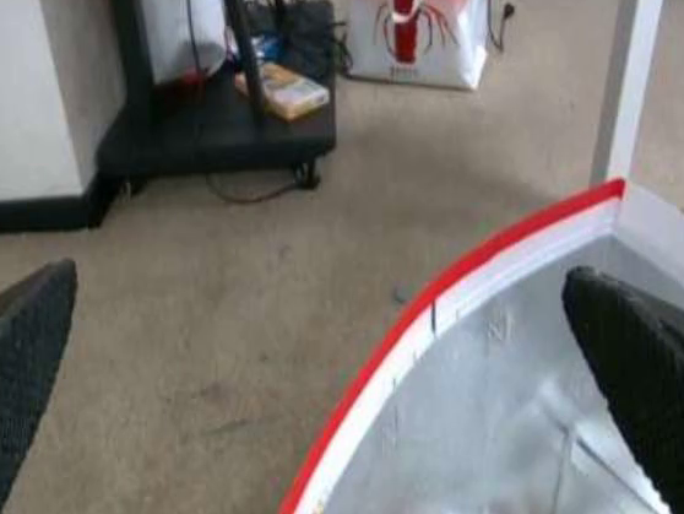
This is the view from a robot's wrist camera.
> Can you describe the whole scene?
Two dark, textured gripper fingers reach in from the left and right over a beige floor. At the lower right is a shiny grey surface with a curved white and red rim. Further back are a black wheeled stand with cables and a small yellowish box on it, and a white bag with a red lobster-like design.
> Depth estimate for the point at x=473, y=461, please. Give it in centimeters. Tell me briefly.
Looks like 37.0 centimetres.
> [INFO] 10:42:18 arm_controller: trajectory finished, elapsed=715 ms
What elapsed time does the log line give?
The log line gives an elapsed time of 715 ms.
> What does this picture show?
It shows a beige floor seen from above, with two dark gripper fingers at the sides, a curved silvery surface edged in white and red, and a black cart and a white bag in the background.
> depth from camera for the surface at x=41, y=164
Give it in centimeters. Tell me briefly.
Maybe 89.1 centimetres.
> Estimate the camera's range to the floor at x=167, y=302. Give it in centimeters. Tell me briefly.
79.6 centimetres.
